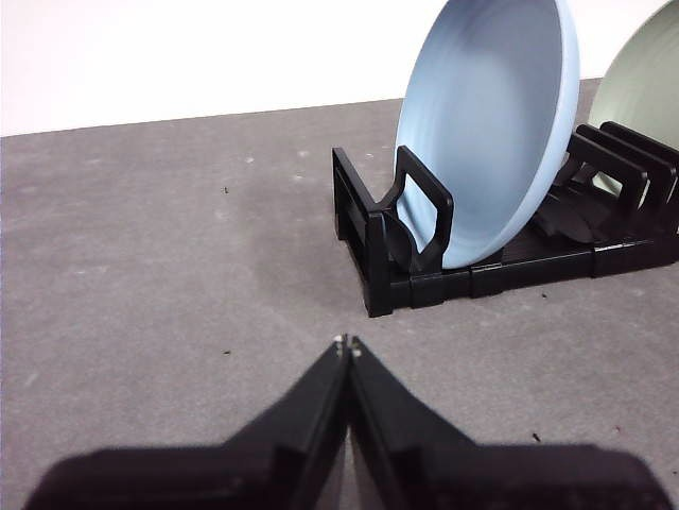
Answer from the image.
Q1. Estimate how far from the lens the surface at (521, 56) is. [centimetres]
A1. Its depth is about 30.8 centimeters.

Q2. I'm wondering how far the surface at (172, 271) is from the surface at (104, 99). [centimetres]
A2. About 44.0 centimeters, straight-line.

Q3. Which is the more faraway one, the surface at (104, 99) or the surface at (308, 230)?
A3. Probably the surface at (104, 99).

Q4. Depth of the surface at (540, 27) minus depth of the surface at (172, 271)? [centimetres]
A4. My estimate is -9.5 centimeters.

